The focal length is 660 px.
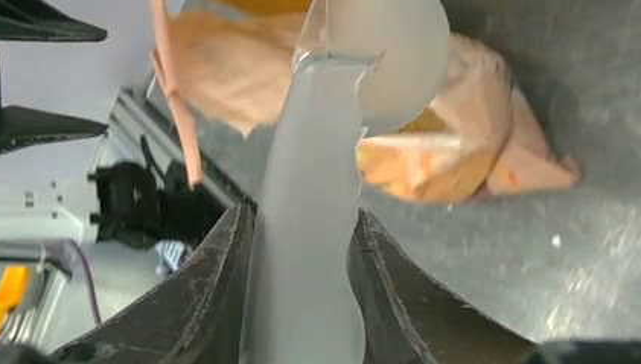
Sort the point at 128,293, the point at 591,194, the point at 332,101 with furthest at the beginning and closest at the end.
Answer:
1. the point at 128,293
2. the point at 591,194
3. the point at 332,101

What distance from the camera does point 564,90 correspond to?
0.51m

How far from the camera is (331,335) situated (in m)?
0.13

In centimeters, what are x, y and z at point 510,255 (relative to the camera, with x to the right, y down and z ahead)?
(15.0, 5.7, 52.2)

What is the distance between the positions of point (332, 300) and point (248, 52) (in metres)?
0.33

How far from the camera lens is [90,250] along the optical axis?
39.57 inches

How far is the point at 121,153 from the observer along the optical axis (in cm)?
97.5

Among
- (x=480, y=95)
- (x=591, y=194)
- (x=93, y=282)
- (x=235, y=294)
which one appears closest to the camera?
(x=235, y=294)

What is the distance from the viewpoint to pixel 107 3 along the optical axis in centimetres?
93.1

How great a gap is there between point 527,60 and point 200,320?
1.628ft

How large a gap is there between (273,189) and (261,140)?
2.012 ft

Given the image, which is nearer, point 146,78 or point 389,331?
point 389,331

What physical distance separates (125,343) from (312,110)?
0.10m

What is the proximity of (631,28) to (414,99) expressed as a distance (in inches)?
14.49

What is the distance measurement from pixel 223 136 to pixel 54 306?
0.47m

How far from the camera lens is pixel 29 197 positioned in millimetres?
667

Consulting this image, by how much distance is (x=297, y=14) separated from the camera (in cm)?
51.7

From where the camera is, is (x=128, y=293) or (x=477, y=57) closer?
(x=477, y=57)

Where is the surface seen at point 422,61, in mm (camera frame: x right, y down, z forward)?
(29, -34, 183)

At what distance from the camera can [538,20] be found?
20.81 inches

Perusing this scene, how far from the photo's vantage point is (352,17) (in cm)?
17.9

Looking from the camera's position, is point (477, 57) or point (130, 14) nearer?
point (477, 57)

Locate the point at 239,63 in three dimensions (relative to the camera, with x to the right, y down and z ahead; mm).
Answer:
(-54, -79, 432)
